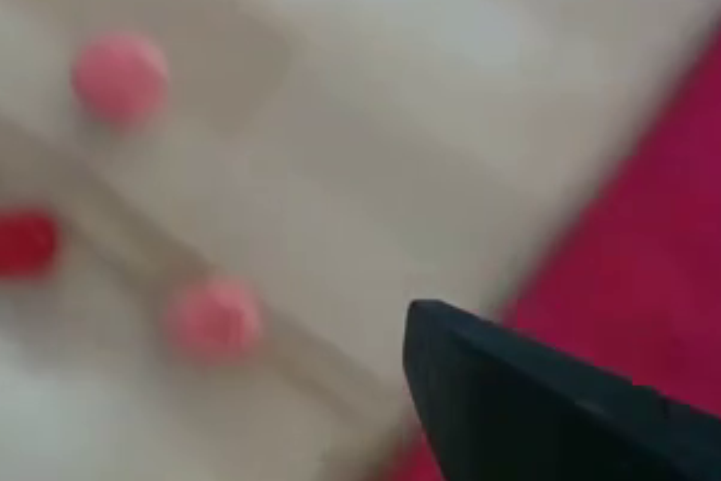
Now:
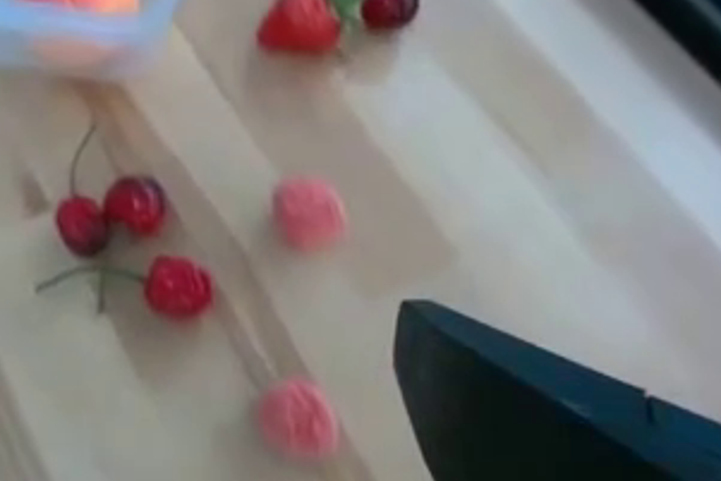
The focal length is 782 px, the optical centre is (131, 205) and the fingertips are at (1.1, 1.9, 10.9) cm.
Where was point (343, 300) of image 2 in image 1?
[201, 152]
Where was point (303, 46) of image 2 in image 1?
out of view
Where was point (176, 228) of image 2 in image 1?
out of view
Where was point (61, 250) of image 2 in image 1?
out of view
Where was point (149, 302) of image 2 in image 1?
out of view
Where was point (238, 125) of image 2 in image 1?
out of view
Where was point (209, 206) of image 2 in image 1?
[1, 117]
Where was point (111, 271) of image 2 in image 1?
out of view
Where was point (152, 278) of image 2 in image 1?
out of view
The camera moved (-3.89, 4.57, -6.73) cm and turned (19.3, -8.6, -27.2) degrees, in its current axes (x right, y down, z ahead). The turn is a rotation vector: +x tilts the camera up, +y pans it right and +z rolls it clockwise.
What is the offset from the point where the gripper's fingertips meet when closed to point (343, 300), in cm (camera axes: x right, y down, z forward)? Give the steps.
Match in image 1: (201, 152)
Lens distortion: small
Without the rotation = (201, 152) rotated by (-19.3, 8.6, 27.2) degrees = (277, 484)
Disparity in y = 484 − 300 = 184 px
Pixels from centre = 484 − 205 = 279 px
Depth = (focal length × move down − pixels from centre × move ahead) / disparity = (782 × 4.57 − 279 × (-6.73)) / 184 = (3573.74 − (-1877.67)) / 184 = 5451.41 / 184 = 29.6 cm
Right of the camera = (x − centre x) × depth / focal length = (343 − 131) × 29.6 / 782 = 8.0 cm
Down from the camera = (y − centre y) × depth / focal length = (300 − 205) × 29.6 / 782 = 3.6 cm
Offset = (right, down, depth) − fingertips = (8.0, 3.6, 29.6) − (1.1, 1.9, 10.9) = (6.9, 1.7, 18.7) cm
Between the fingers? no
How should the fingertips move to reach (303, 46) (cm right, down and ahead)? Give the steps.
Match in image 1: out of view, so can't triangulate
Estimated depth ≈ 33.0 cm
Right of the camera = (x − centre x) × depth / focal length = (303 − 131) × 33.0 / 782 = 7.3 cm
Down from the camera = (y − centre y) × depth / focal length = (46 − 205) × 33.0 / 782 = -6.7 cm
Offset = (right, down, depth) − fingertips = (7.3, -6.7, 33.0) − (1.1, 1.9, 10.9) = (6.2, -8.6, 22.1) cm
Between the fingers? no
